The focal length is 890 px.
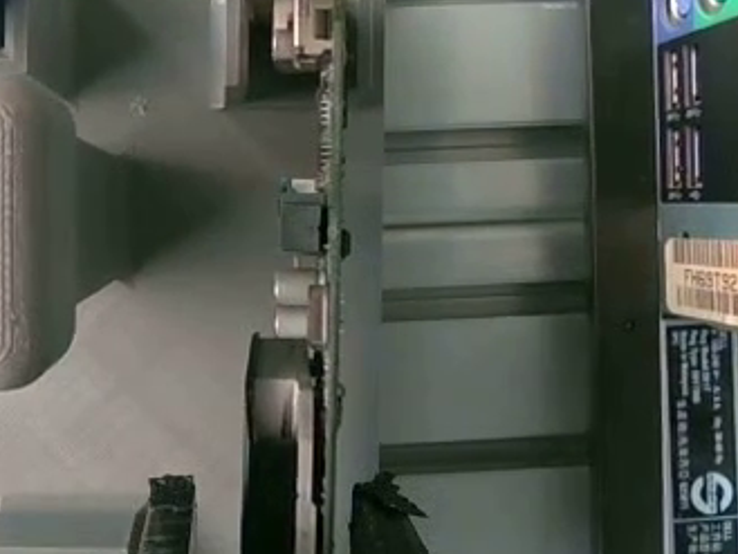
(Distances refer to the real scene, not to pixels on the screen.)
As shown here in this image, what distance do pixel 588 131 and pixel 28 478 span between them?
0.158 metres

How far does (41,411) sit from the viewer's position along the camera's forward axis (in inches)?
8.23

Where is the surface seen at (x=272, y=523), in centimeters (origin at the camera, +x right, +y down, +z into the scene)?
(-1.6, 4.1, 14.6)

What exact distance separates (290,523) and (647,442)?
0.106 m

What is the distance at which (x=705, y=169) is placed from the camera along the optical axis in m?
0.189

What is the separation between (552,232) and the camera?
0.757 feet

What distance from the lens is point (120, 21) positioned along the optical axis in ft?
0.675

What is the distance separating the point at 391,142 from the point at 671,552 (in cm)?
11.7

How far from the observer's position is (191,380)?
215 mm

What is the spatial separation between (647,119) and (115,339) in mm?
134

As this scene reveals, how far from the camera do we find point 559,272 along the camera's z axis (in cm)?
23.1

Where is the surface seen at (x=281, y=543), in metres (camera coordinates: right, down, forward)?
(-0.015, 0.044, 0.147)

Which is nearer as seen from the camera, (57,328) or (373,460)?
(57,328)

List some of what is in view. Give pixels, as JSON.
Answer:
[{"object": "gpu", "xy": [333, 137]}]

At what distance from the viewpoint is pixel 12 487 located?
0.209 m

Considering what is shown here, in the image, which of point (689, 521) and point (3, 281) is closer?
point (3, 281)

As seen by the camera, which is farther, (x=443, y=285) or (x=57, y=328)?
(x=443, y=285)

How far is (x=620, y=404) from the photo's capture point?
219mm
